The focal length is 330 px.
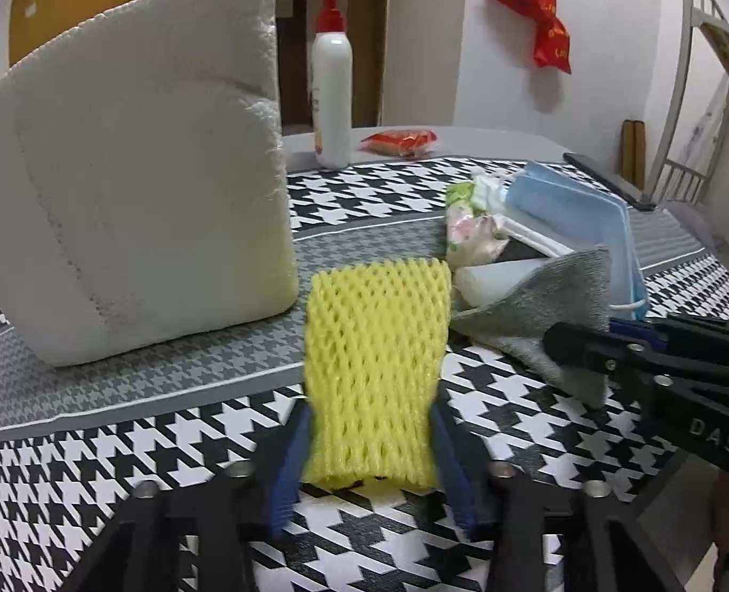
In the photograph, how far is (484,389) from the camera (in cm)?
13.9

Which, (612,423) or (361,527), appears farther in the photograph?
(612,423)

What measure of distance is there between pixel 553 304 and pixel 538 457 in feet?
0.23

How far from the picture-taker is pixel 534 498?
59 mm

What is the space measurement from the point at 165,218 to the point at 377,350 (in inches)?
4.02

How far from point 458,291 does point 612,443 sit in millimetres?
118

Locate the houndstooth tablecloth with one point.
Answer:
[99, 462]

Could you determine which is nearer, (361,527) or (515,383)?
(361,527)

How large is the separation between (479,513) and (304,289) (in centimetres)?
14.9

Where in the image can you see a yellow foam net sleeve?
(375,360)

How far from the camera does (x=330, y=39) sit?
9.30 inches

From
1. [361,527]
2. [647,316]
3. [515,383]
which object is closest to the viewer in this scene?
[361,527]

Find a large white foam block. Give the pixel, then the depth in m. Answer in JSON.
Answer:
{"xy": [126, 162], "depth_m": 0.090}

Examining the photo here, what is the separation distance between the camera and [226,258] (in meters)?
0.14

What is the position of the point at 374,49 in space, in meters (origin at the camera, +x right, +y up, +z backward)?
(0.073, 1.982, -2.097)

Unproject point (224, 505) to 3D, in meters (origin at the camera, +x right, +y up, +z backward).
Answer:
(-0.033, -0.048, -0.060)

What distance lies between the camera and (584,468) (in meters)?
0.10

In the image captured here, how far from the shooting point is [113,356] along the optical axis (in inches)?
5.76

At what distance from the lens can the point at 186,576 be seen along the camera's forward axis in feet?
0.23

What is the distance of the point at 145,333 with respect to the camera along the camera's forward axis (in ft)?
0.47

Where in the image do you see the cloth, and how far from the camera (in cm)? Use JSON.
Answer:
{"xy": [543, 307], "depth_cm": 13.9}
